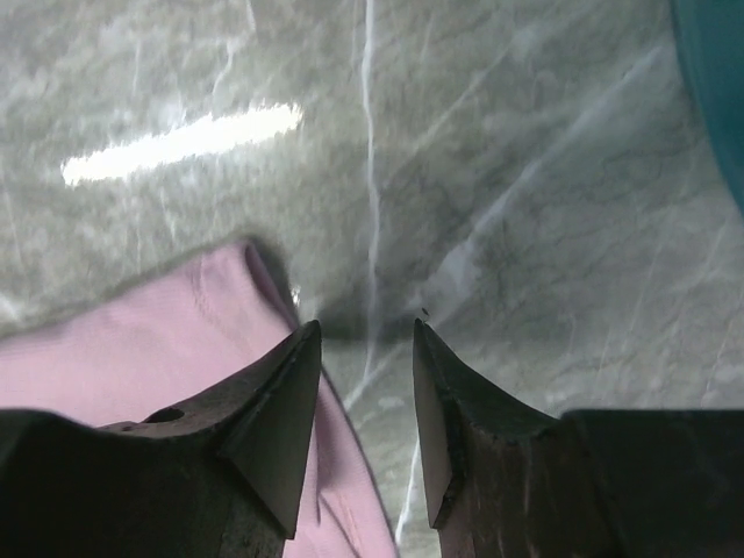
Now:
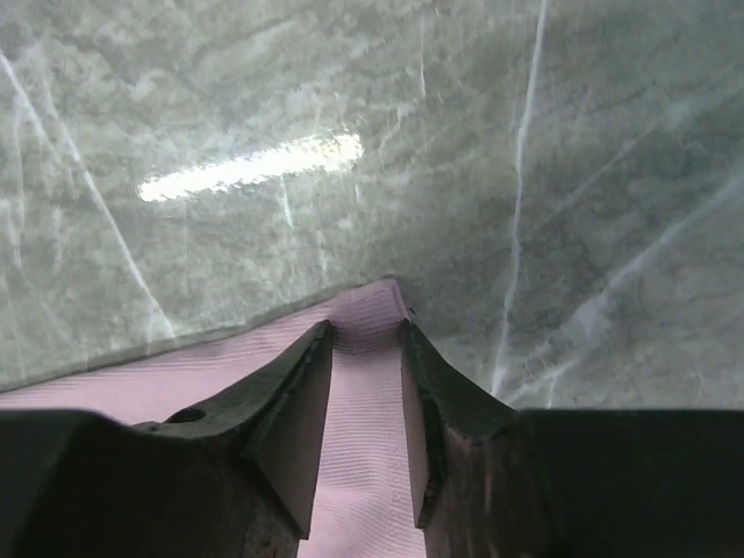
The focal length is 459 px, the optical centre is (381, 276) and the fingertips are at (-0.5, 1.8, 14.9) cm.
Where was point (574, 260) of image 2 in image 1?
[436, 206]
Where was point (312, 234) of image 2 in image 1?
[153, 193]
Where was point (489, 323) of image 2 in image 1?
[356, 279]
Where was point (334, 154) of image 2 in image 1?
[163, 100]
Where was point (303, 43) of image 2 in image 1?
out of view
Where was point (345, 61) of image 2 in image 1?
out of view
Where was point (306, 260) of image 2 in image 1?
[151, 224]
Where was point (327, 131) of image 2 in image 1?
[151, 74]
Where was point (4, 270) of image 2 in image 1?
out of view
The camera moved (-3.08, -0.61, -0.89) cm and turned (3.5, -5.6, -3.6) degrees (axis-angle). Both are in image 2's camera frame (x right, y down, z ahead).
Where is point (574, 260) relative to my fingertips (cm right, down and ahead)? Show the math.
Match in image 1: (436, 206)
Lens distortion: small
Without the rotation = (436, 206) rotated by (-3.5, 5.6, 3.6) degrees = (485, 239)
Shift in x = 485 - 574 = -89 px
Pixels from centre = 485 - 381 = 104 px
Depth = (focal length × move right - pixels from centre × move ahead) / shift = (459 × (-3.08) - 104 × (-0.89)) / (-89) = (-1413.72 - (-92.56)) / (-89) = -1321.16 / (-89) = 14.8 cm
Right of the camera = (x - centre x) × depth / focal length = (574 - 381) × 14.8 / 459 = 6.2 cm
Down from the camera = (y - centre y) × depth / focal length = (260 - 276) × 14.8 / 459 = -0.5 cm
From the fingertips = (right, down, depth) - fingertips = (6.2, -0.5, 14.8) - (-0.5, 1.8, 14.9) = (6.7, -2.3, -0.1) cm
Between the fingers? no
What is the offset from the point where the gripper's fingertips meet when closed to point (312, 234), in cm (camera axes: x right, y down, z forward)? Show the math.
Match in image 1: (153, 193)
Lens distortion: small
Without the rotation = (153, 193) rotated by (-3.5, 5.6, 3.6) degrees = (213, 212)
Shift in x = 213 - 312 = -99 px
Pixels from centre = 213 - 381 = -168 px
Depth = (focal length × move right - pixels from centre × move ahead) / shift = (459 × (-3.08) - (-168) × (-0.89)) / (-99) = (-1413.72 - 149.52) / (-99) = -1563.24 / (-99) = 15.8 cm
Right of the camera = (x - centre x) × depth / focal length = (312 - 381) × 15.8 / 459 = -2.4 cm
Down from the camera = (y - centre y) × depth / focal length = (234 - 276) × 15.8 / 459 = -1.4 cm
From the fingertips = (right, down, depth) - fingertips = (-2.4, -1.4, 15.8) - (-0.5, 1.8, 14.9) = (-1.9, -3.2, 0.9) cm
Between the fingers? no
